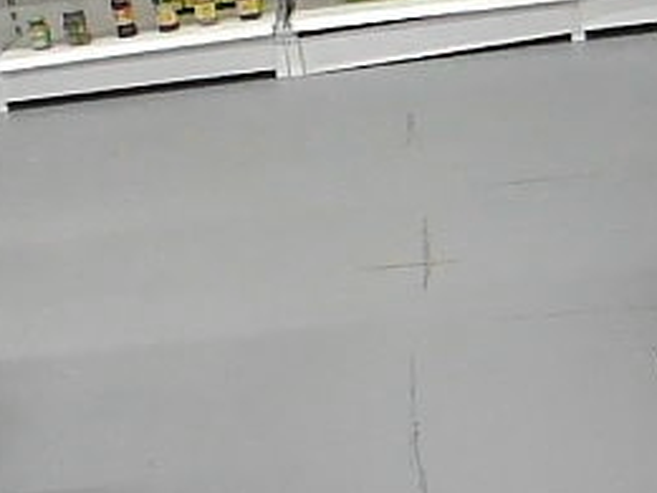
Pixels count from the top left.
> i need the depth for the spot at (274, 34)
392.7 centimetres
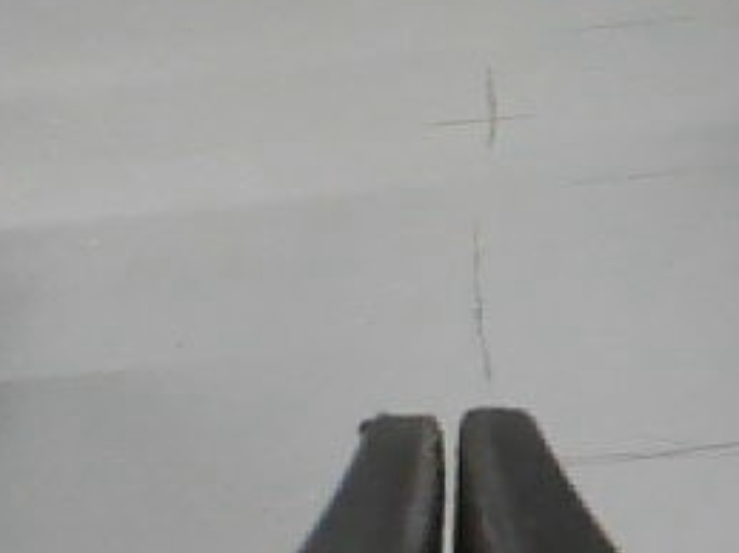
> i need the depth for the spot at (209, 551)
160.1 centimetres
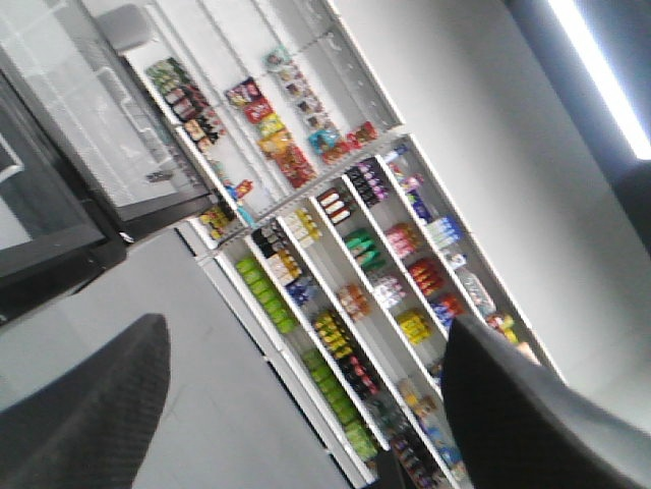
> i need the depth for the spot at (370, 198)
386.0 centimetres
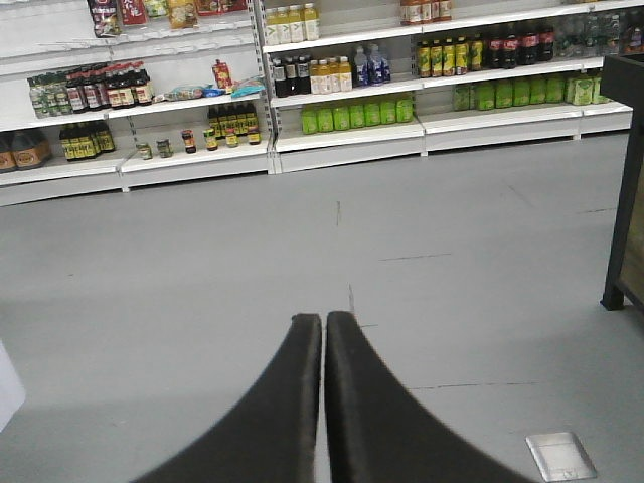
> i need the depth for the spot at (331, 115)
306.4 centimetres
